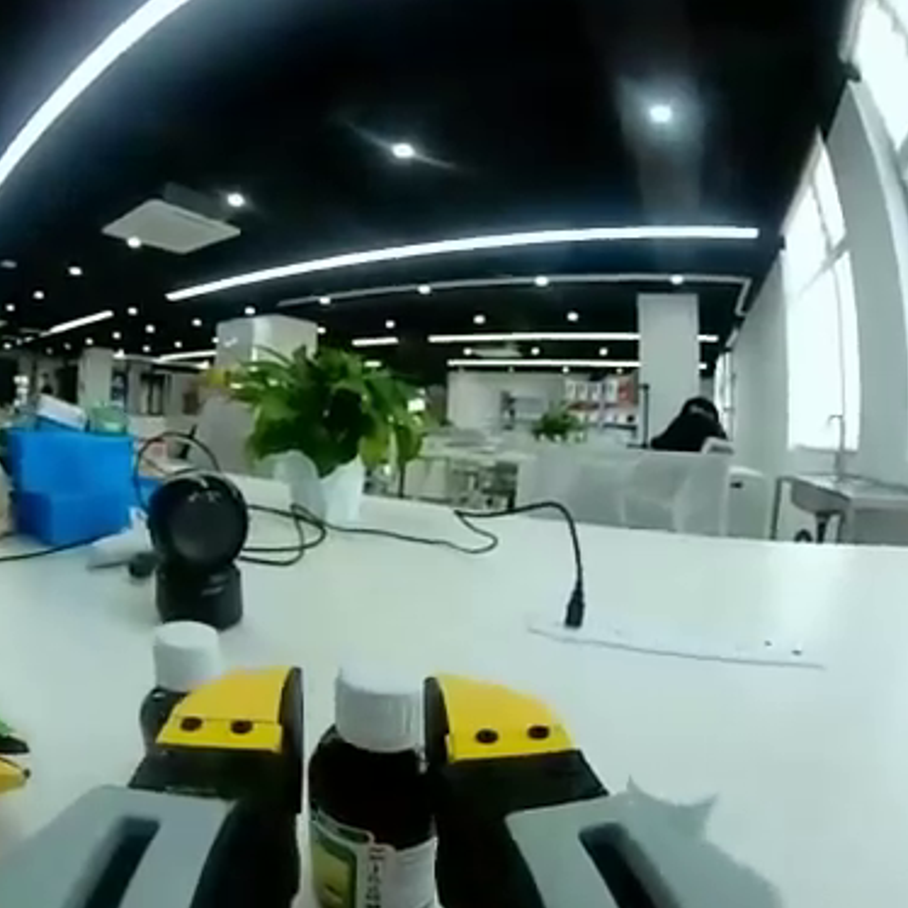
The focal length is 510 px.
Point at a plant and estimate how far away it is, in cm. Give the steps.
Pixel: (326, 406)
Edge pixels: (255, 418), (412, 399)
Span in pixels = √((412 - 255)² + (418 - 399)²) = 158 px
True span ≈ 27.0 cm
Depth = focal length · true span / span in pixels = 510 · 27.0 / 158 = 87.2 cm
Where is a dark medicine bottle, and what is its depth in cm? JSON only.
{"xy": [370, 814], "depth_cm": 11.9}
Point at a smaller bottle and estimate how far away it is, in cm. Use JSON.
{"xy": [188, 649], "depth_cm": 17.7}
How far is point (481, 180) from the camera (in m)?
3.350
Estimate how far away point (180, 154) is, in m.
3.121
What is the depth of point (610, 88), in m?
2.183
